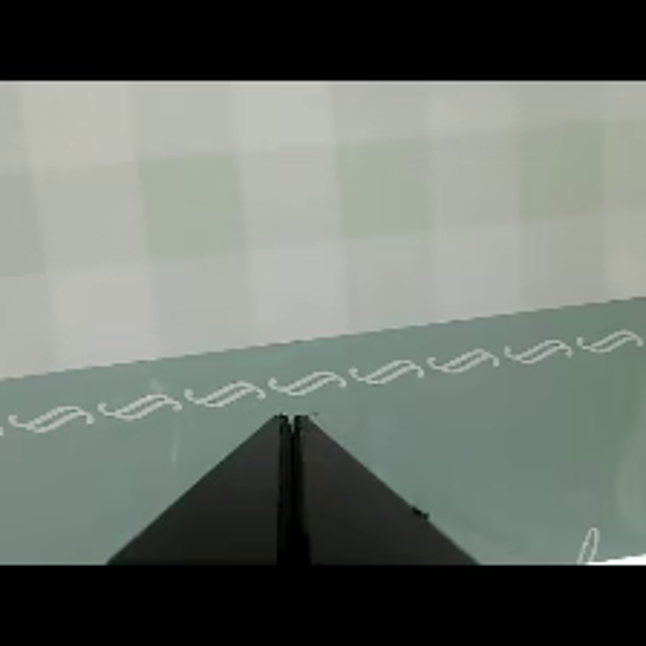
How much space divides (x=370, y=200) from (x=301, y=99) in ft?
0.16

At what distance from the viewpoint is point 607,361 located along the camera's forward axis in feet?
1.04

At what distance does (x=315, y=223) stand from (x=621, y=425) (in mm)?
172

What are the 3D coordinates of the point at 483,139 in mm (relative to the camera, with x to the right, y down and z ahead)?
(77, -82, 292)

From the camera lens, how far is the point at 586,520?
326mm

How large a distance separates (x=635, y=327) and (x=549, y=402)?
0.173ft

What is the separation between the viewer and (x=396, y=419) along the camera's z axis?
30.4 cm

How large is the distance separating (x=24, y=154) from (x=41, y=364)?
3.22 inches

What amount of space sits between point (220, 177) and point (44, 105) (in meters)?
0.07

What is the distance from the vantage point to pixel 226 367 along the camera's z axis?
0.947ft

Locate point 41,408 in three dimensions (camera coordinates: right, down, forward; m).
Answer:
(-0.104, 0.030, 0.278)

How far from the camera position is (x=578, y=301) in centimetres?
31.0

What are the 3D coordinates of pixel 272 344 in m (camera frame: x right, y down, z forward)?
(-0.012, 0.004, 0.290)

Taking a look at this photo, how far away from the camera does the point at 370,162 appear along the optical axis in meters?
0.29

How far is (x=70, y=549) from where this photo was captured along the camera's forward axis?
11.33 inches

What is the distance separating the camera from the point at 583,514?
326mm

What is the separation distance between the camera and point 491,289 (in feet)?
0.99

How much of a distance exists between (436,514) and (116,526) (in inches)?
5.54
